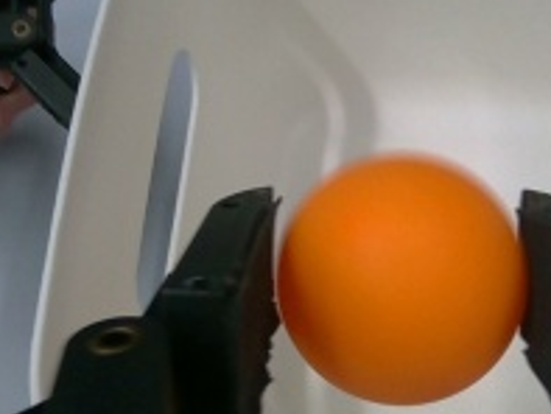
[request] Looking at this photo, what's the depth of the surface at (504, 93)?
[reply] 274 mm
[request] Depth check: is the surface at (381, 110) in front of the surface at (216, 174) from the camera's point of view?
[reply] no
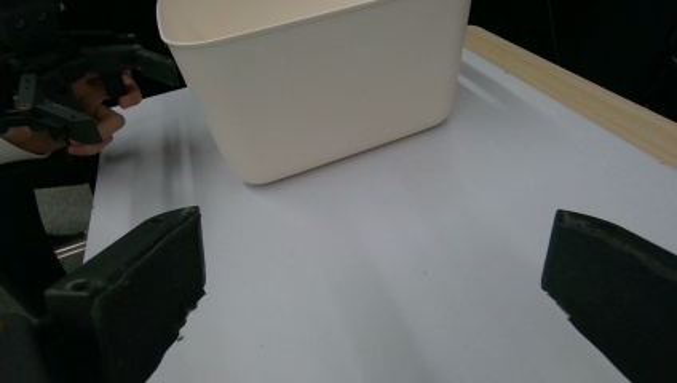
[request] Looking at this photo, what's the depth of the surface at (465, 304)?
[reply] 234 mm
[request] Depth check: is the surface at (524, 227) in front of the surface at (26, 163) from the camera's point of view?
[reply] yes
